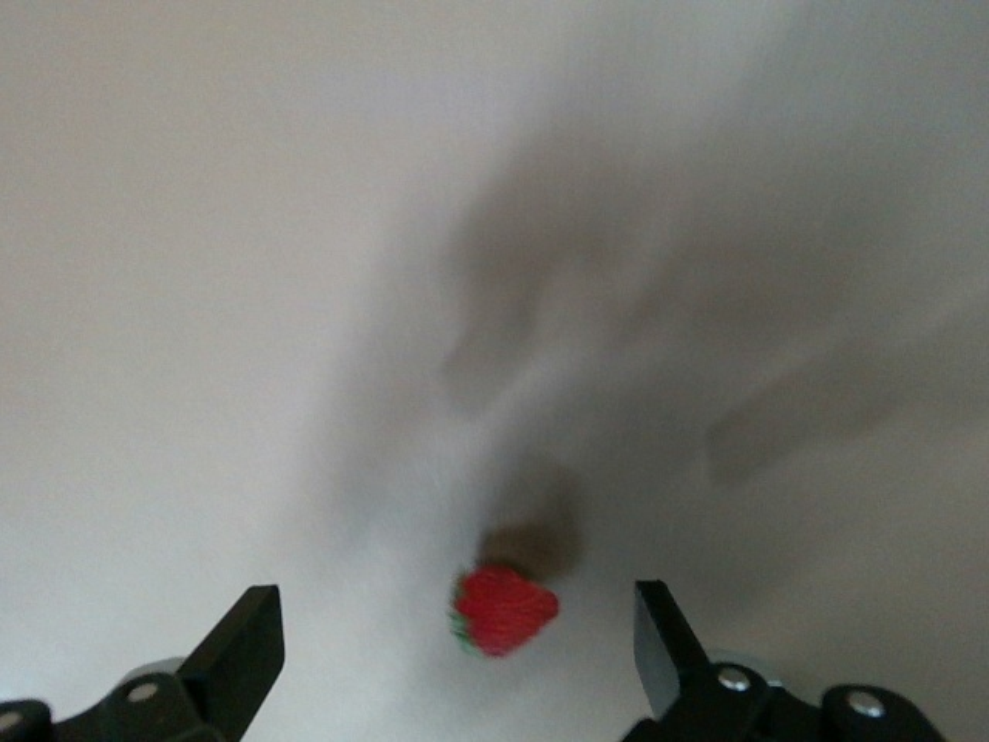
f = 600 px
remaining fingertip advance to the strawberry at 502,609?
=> About 34 millimeters.
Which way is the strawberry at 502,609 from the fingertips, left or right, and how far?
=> Right by 13 millimeters.
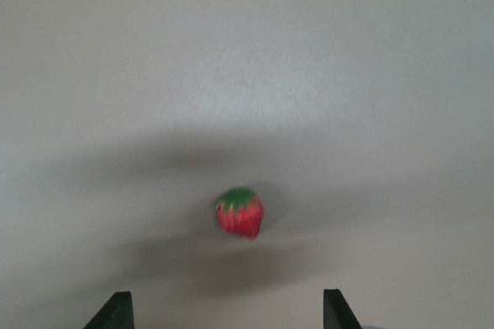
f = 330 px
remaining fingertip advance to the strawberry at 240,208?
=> About 70 millimeters.
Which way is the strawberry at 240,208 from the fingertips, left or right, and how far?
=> Right by 4 millimeters.
